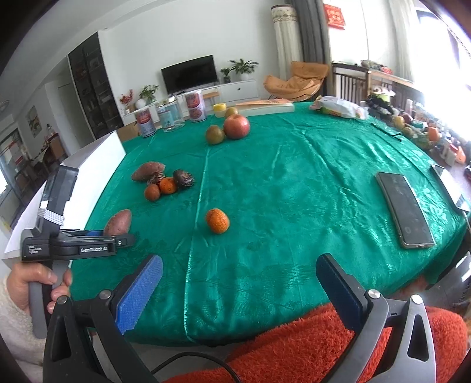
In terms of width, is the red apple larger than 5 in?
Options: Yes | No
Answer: No
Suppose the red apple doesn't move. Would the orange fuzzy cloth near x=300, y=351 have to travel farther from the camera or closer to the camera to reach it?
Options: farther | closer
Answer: farther
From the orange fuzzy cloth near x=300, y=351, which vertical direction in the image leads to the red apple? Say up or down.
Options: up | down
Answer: up
